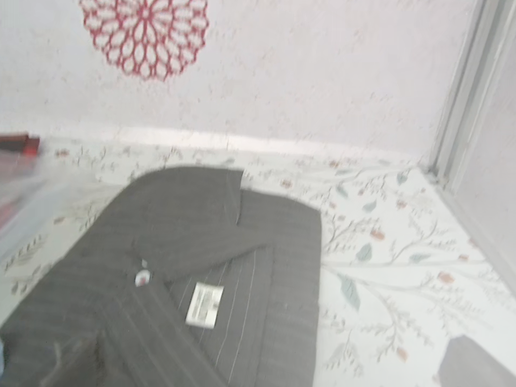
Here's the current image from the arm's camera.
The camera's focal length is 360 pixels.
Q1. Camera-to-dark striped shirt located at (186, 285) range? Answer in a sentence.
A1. From the viewpoint of this photo, the dark striped shirt located at (186, 285) is 291 millimetres away.

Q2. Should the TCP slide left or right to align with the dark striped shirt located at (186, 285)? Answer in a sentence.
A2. Relative to the end effector, the dark striped shirt located at (186, 285) falls on the left.

